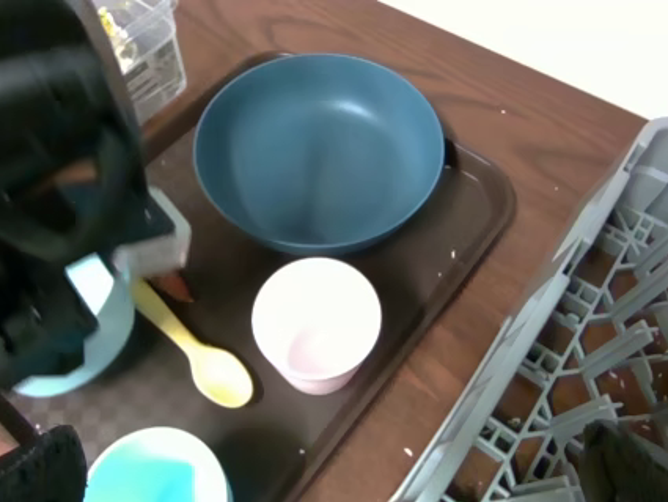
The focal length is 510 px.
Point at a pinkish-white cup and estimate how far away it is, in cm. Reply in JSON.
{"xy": [318, 313], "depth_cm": 34.8}
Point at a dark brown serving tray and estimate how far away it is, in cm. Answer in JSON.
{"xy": [272, 439], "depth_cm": 35.2}
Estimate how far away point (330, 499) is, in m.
0.337
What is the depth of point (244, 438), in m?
0.353
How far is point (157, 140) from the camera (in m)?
0.471
